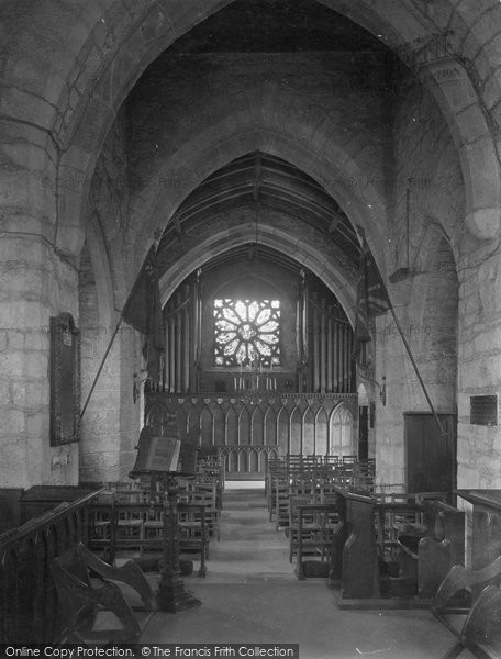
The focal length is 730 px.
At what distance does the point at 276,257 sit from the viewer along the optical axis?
730 inches

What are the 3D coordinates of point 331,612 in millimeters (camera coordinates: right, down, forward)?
(523, 1831, 4695)

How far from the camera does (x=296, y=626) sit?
4402 mm

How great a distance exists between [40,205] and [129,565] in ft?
8.90

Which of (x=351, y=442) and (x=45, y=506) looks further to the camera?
(x=351, y=442)

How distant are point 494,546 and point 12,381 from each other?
11.3 feet

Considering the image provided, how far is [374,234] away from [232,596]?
6119mm

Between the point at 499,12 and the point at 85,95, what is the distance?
3251mm

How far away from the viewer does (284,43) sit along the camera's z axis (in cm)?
987

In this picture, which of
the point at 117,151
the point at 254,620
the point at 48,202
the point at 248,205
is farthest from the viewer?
the point at 248,205

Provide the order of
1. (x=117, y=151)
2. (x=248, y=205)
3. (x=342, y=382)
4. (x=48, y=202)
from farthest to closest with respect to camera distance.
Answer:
1. (x=342, y=382)
2. (x=248, y=205)
3. (x=117, y=151)
4. (x=48, y=202)

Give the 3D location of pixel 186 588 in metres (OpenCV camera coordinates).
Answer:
(-0.48, 1.92, 5.38)

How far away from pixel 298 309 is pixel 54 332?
43.7ft

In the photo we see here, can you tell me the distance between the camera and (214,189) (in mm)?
13633

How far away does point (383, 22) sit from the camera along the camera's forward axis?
6289mm

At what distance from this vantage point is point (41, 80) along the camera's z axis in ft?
17.8

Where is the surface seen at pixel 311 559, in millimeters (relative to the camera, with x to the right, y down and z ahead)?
(585, 2210, 6965)

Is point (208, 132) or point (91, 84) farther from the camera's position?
point (208, 132)

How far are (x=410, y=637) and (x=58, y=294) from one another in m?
3.71

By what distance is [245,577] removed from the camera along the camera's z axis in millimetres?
5891

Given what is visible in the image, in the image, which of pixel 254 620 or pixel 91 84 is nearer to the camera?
pixel 254 620

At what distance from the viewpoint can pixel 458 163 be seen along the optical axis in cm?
738

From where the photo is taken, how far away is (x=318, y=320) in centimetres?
1845
